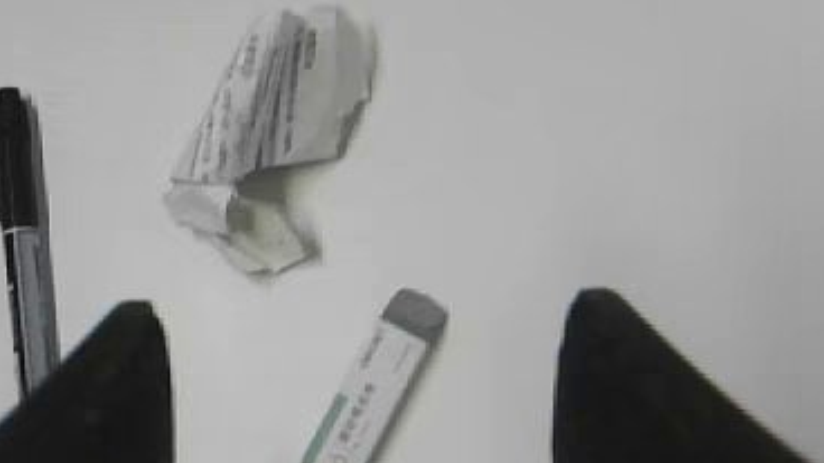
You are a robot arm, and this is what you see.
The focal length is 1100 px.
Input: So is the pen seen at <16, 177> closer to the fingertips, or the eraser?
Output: the eraser
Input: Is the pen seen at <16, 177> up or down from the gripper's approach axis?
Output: down
